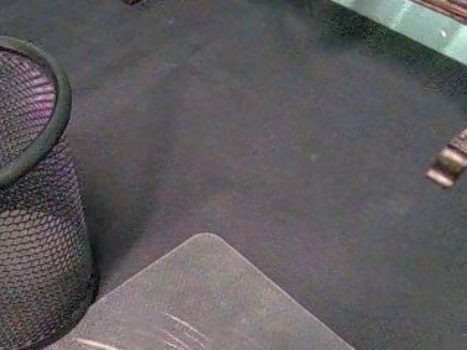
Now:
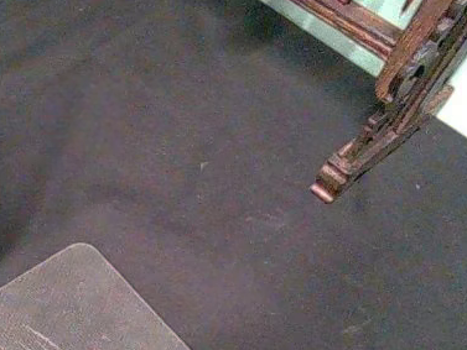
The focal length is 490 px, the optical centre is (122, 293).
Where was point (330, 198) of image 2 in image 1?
[449, 182]
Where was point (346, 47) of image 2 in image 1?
[440, 43]
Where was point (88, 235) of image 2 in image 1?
[211, 225]
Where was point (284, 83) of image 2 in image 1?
[381, 79]
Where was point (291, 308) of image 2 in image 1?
[429, 288]
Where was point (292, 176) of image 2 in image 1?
[406, 164]
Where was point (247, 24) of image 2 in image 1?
[334, 26]
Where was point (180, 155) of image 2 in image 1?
[289, 148]
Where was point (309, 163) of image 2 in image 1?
[419, 152]
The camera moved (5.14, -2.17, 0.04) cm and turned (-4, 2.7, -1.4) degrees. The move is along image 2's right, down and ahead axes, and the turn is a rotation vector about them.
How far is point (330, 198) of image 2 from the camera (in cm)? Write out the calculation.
Same point in image 1: (449, 182)
Lens distortion: too large to triangulate
Depth by eye ≈ 25.4 cm
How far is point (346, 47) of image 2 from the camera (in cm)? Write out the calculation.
Same point in image 1: (440, 43)
Lens distortion: small
Without the rotation = (440, 43) rotated by (4, -2.7, 1.4) degrees = (426, 14)
Shift in x = 426 - 346 = 80 px
Pixels from centre = 426 - 122 = 304 px
Depth = (focal length * move right - pixels from centre * move ahead) / shift = (490 * 5.14 - 304 * 0.04) / 80 = (2518.6 - 12.16) / 80 = 2506.44 / 80 = 31.3 cm
